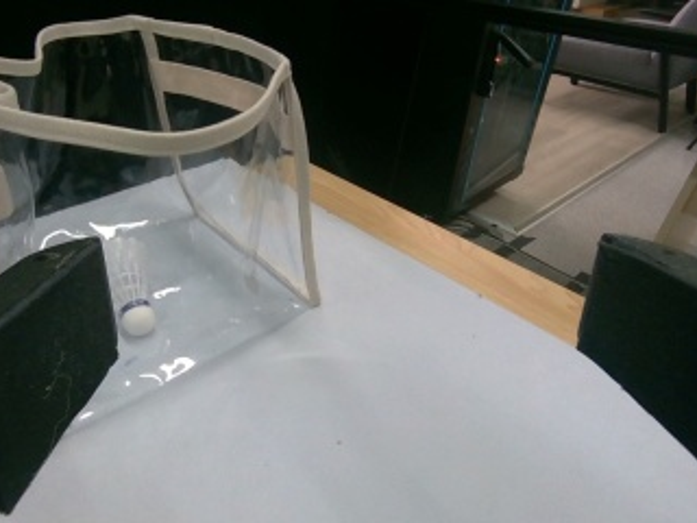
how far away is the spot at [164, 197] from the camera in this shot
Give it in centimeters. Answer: 53.8 centimeters
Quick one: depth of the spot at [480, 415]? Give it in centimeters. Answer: 34.1 centimeters
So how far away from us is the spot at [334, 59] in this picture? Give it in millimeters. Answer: 1451 millimeters
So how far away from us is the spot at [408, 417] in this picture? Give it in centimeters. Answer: 33.5 centimeters
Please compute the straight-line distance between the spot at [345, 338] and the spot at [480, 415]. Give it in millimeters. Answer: 117 millimeters
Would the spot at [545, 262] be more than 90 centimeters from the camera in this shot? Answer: Yes
